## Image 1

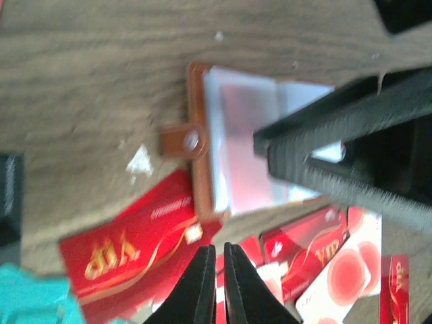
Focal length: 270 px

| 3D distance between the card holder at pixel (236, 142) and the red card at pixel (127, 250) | 9.7 cm |
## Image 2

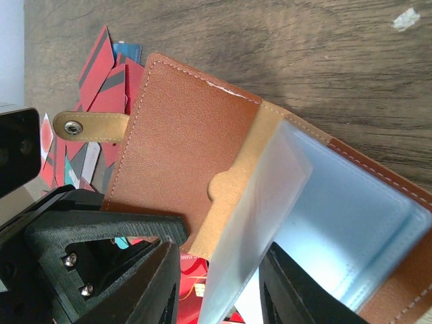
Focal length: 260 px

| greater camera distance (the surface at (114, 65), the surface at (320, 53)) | The surface at (114, 65) |
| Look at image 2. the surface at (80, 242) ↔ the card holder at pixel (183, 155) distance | 6.9 cm |
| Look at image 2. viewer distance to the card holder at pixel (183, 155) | 13.8 cm |
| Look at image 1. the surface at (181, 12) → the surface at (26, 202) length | 15.5 cm |
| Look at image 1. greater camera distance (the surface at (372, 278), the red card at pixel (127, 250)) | The surface at (372, 278) |
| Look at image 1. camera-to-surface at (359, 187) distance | 10.3 cm |
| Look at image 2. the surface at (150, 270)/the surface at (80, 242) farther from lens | The surface at (80, 242) |
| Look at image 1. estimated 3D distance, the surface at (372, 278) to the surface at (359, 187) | 21.5 cm |
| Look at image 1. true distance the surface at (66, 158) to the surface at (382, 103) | 15.5 cm |
